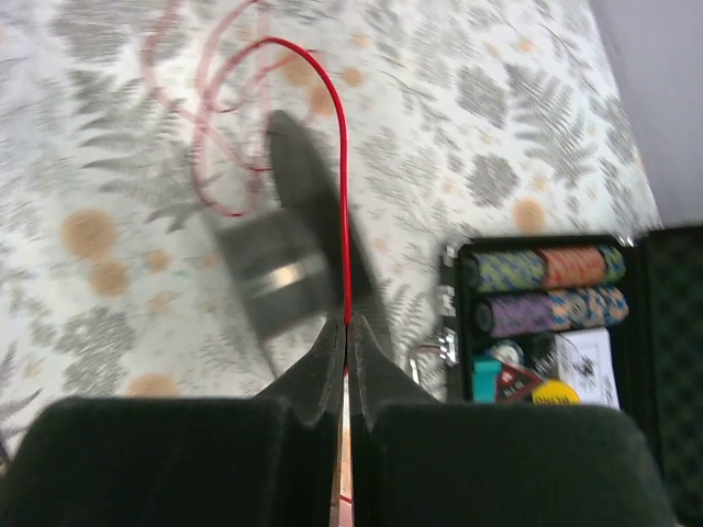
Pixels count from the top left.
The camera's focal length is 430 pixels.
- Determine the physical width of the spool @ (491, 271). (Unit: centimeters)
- 3.7 cm
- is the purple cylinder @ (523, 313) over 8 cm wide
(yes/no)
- no
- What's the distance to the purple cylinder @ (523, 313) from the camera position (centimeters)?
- 40.9 cm
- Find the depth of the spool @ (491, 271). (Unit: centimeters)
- 40.1 cm
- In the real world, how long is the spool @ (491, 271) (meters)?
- 0.077 m
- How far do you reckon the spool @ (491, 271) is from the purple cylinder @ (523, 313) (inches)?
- 2.1 in
